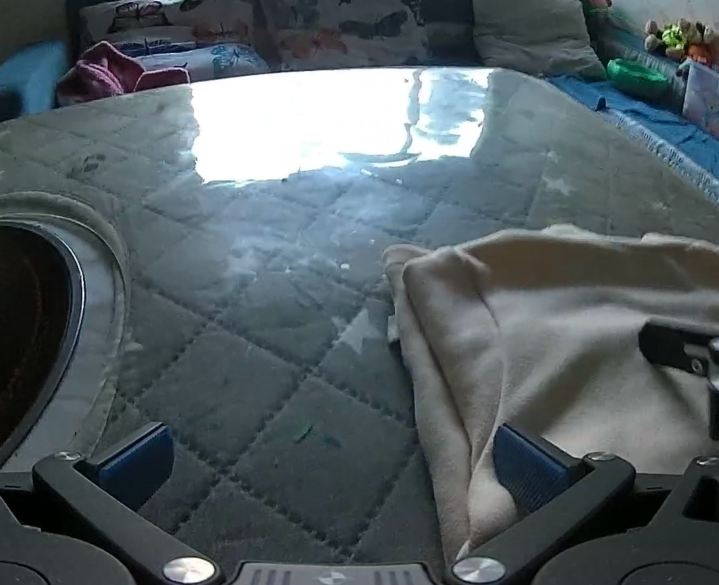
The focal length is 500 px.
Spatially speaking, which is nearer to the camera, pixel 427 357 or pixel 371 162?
pixel 427 357

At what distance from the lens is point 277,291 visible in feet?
0.766

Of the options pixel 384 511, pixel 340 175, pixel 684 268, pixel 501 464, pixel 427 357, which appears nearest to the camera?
pixel 501 464

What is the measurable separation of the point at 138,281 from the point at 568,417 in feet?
0.677

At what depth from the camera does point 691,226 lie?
324 millimetres

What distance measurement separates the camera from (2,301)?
219 millimetres

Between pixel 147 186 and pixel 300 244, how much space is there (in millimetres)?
124

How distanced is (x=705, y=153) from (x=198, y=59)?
1.669 metres

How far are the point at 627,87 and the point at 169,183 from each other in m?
1.963

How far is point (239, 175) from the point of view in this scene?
318 millimetres

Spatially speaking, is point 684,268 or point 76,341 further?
point 684,268

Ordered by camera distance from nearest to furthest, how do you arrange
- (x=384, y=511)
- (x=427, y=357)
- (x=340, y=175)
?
(x=384, y=511), (x=427, y=357), (x=340, y=175)

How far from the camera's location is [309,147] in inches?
13.97

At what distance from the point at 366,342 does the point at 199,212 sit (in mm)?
139

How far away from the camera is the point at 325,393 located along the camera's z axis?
0.628 feet

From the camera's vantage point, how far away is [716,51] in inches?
60.48

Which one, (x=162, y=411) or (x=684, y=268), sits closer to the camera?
(x=162, y=411)

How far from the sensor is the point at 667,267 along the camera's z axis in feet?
0.777

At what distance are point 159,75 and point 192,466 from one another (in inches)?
50.80

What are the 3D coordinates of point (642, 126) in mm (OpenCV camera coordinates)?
(949, -556, 1404)

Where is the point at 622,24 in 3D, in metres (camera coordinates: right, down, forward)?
(1.267, -1.279, 1.877)

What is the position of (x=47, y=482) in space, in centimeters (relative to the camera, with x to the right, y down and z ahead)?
(-5.9, 3.6, 7.6)

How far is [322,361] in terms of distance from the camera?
0.204 meters
